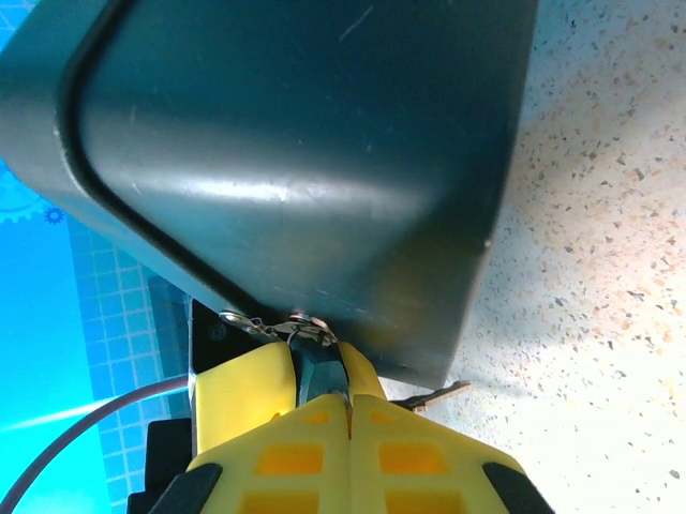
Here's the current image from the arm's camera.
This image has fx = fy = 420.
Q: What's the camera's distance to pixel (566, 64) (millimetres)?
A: 164 millimetres.
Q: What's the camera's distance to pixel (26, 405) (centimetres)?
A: 65.3 centimetres.
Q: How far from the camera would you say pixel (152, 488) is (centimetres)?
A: 14.9 centimetres.
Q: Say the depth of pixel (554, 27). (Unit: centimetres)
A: 16.6 centimetres.
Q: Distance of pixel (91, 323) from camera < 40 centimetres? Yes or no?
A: No.
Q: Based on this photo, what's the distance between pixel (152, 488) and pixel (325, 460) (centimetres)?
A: 11.8 centimetres.
